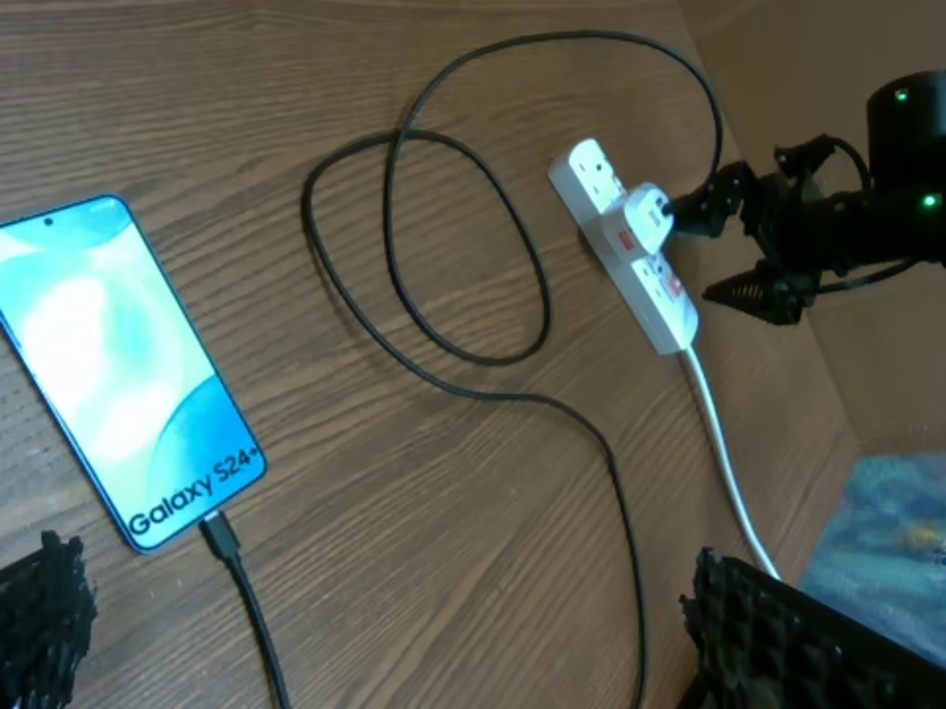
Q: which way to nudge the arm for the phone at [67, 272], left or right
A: Left
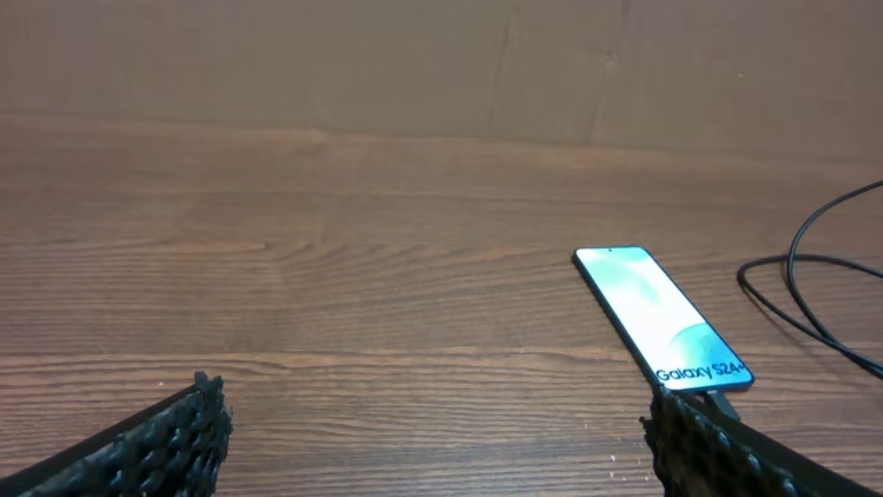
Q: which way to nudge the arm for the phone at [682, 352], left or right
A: Right
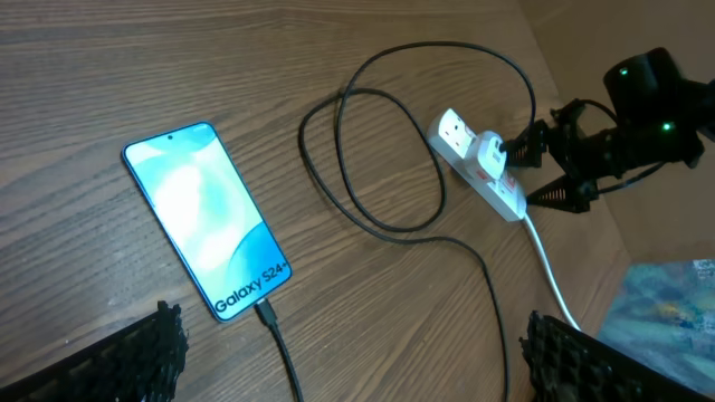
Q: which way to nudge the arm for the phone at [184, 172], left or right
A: Left
